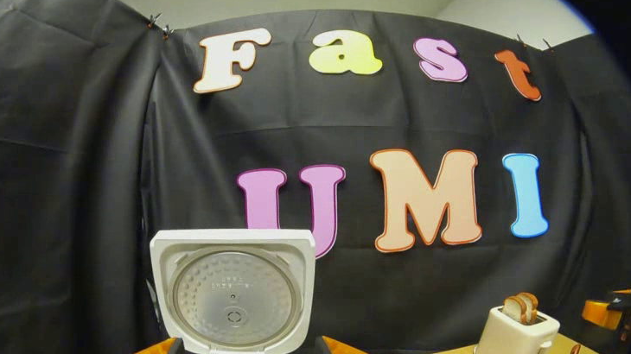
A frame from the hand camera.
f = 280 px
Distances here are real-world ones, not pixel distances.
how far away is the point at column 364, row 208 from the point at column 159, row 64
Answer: 93.1 centimeters
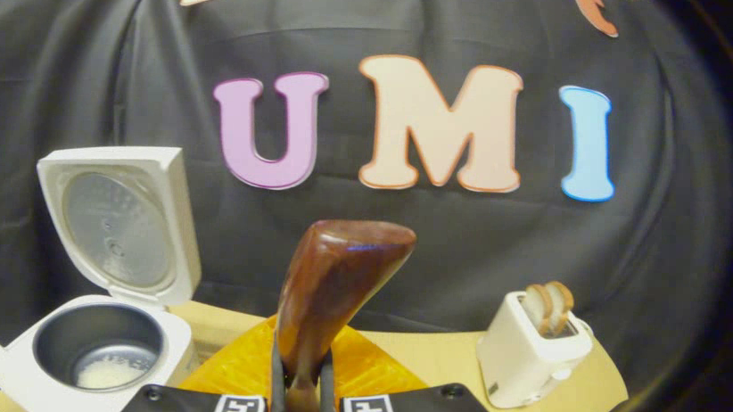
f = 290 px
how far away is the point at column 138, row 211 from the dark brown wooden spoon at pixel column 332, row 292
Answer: 26.2 centimeters
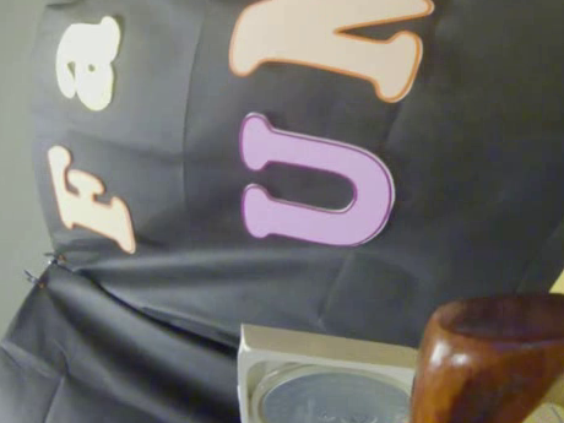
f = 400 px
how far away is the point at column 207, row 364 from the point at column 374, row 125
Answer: 83.5 centimeters
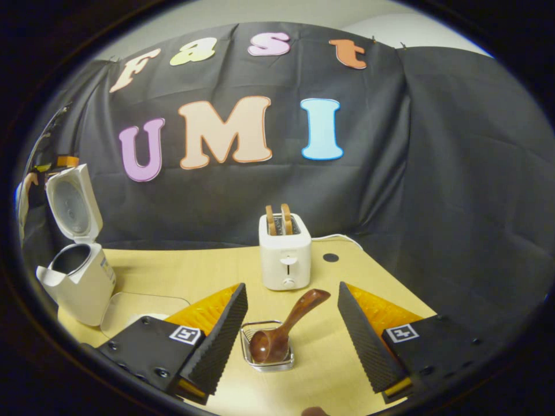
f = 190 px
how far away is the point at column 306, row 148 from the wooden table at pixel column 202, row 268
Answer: 63.4 centimeters
